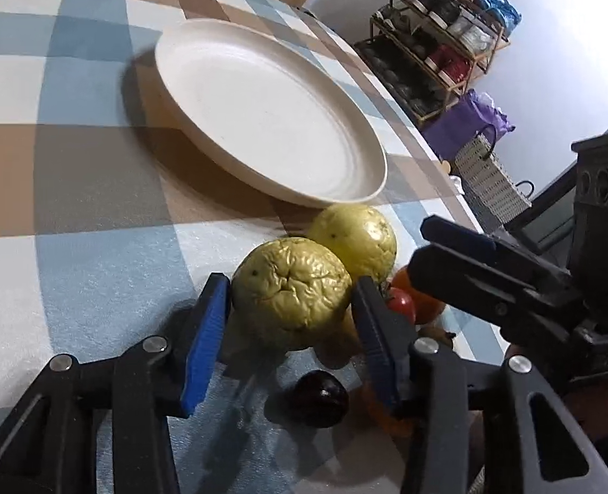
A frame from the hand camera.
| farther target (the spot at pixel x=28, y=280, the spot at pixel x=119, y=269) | the spot at pixel x=119, y=269 |
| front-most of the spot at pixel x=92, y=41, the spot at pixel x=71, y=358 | the spot at pixel x=71, y=358 |
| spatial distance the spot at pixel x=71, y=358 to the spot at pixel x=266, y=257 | 0.074 meters |
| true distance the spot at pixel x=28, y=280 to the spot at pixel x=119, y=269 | 0.040 meters |
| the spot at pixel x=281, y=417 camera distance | 0.129 meters |
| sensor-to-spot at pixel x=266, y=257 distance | 0.116 meters |
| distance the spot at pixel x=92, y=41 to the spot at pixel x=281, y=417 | 0.261 meters |
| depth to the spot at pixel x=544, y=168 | 1.342 meters |
